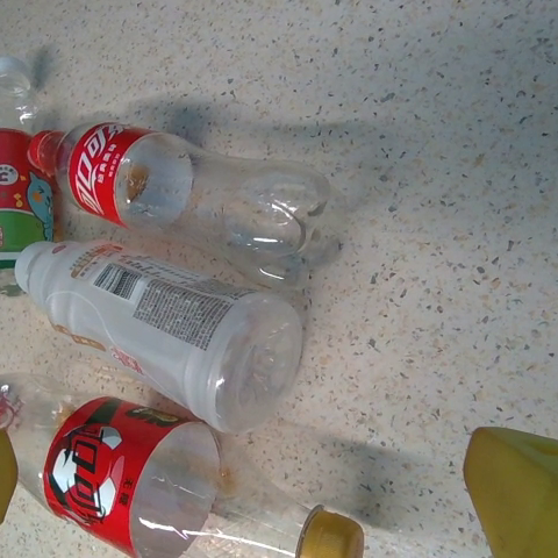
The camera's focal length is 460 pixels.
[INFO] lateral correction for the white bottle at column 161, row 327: Left
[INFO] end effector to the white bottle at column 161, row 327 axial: 11.4 cm
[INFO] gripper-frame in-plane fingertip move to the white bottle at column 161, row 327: 3.5 cm to the left; 4.0 cm down
